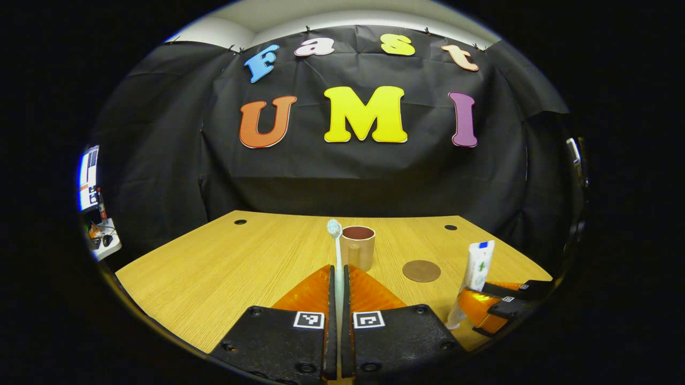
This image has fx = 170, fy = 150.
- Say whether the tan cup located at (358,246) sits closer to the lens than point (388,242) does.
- yes
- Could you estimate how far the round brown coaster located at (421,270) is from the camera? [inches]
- Somewhere near 11.9in.
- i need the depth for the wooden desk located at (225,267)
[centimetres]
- The depth is 28.6cm.
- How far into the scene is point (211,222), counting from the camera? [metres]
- 0.534m, roughly.
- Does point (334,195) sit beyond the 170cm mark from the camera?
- no
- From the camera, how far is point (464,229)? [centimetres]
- Maybe 47.9cm.
